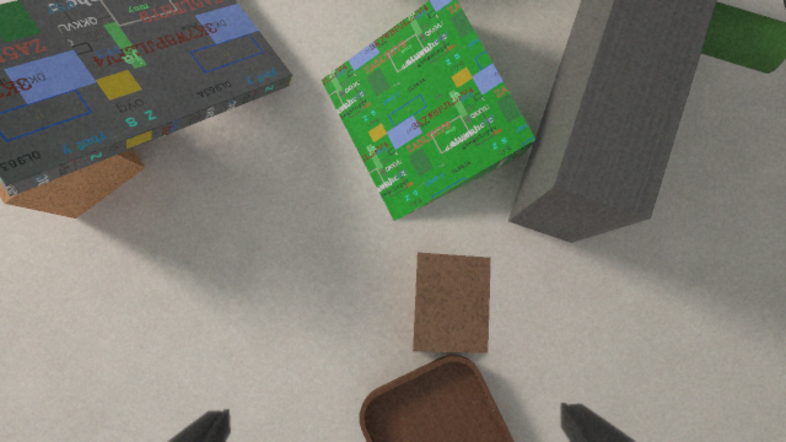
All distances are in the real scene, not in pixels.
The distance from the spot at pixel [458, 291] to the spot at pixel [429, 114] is 13 cm.
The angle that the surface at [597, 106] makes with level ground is 0 deg.
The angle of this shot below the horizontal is 83 deg.
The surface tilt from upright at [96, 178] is 0 deg.
